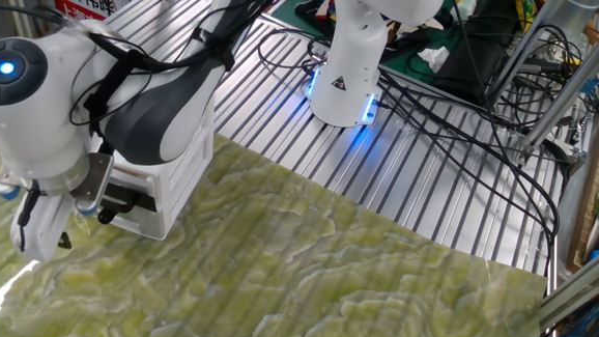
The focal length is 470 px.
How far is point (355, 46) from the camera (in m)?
0.961
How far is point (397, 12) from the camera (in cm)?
85.5
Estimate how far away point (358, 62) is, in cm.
99.0
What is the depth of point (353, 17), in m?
0.940
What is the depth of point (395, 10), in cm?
85.3
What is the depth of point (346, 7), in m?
0.927
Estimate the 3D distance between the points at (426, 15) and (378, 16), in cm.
15.2
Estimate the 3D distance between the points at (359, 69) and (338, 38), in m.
0.080
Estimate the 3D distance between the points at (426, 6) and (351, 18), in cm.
15.8
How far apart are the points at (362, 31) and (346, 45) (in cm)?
4.1
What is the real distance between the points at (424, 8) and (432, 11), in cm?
2.4
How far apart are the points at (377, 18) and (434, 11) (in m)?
0.146
